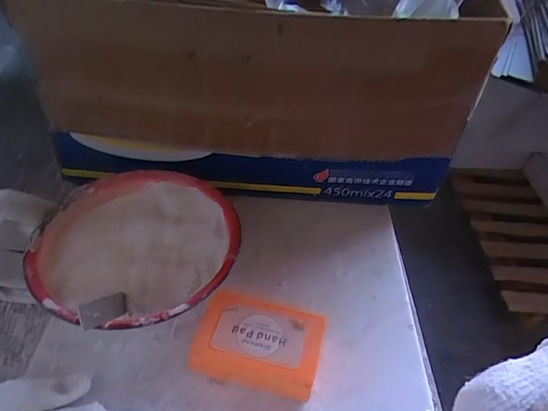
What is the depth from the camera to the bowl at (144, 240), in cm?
36.6
